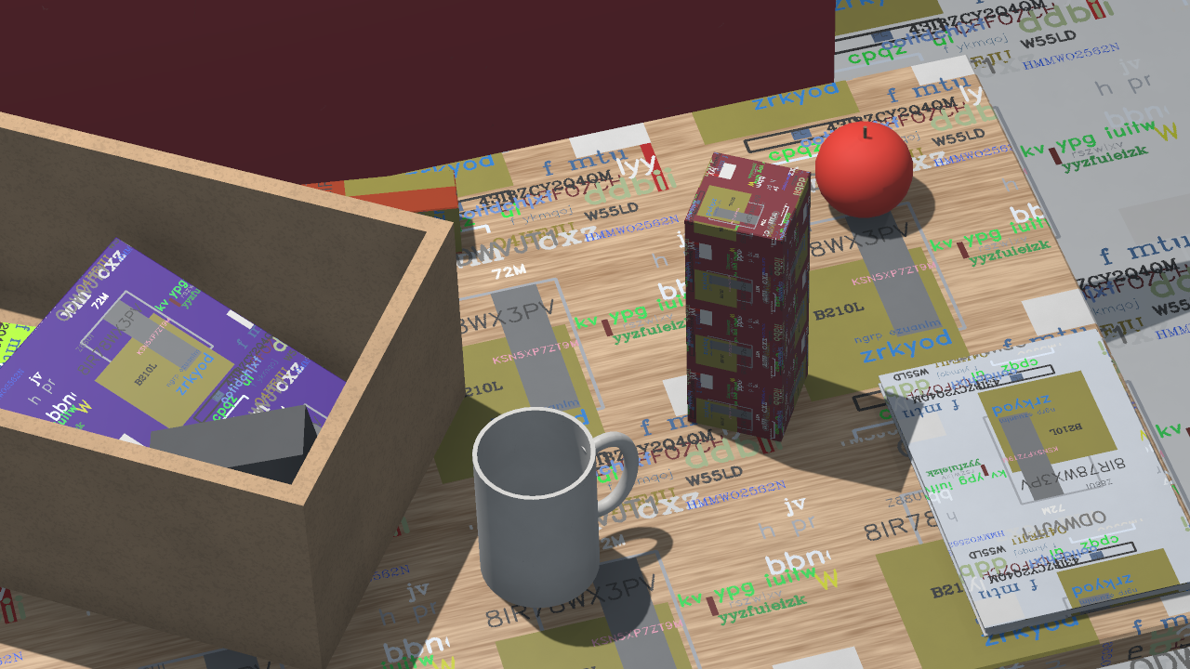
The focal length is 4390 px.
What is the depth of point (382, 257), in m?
2.93
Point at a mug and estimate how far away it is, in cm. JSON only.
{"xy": [542, 504], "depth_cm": 282.2}
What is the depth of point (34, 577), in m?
2.90
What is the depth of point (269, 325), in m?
3.03
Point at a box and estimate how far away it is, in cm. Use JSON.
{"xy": [747, 295], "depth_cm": 289.5}
